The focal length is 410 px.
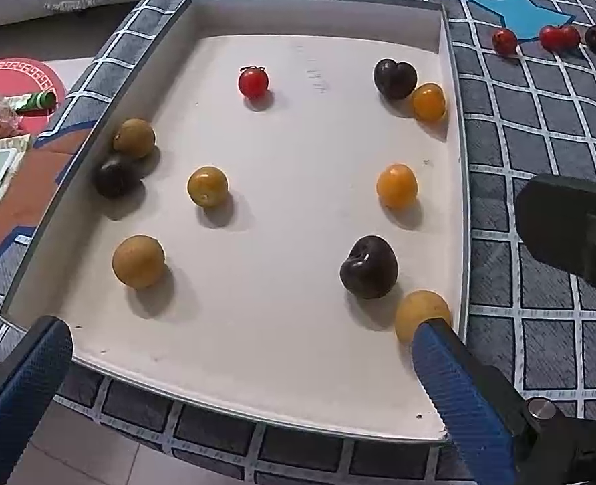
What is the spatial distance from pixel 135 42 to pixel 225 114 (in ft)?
0.461

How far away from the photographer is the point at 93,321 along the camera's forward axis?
7.62 inches

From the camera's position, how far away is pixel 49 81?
610mm

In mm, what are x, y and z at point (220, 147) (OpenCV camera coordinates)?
(-47, -58, 243)

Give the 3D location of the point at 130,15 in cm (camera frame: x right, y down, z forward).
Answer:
(-15.7, -21.7, 32.9)

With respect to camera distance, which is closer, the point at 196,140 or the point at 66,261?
the point at 66,261

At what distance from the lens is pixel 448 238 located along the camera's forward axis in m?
0.206

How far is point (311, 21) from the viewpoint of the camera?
0.957ft

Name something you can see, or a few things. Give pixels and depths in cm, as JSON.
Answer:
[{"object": "shallow white tray", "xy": [304, 373], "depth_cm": 18.0}, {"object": "red tomato", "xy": [254, 82], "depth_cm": 25.0}]

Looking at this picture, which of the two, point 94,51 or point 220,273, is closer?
point 220,273

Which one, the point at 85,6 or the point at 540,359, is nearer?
the point at 540,359

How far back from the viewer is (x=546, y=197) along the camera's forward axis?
7.2 centimetres

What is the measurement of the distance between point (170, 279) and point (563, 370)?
0.208 meters

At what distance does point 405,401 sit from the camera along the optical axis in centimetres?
17.1

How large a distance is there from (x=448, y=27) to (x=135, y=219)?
9.47 inches

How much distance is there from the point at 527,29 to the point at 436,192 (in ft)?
0.730

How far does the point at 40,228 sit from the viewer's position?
186mm

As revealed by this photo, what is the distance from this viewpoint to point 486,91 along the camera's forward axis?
0.843 feet
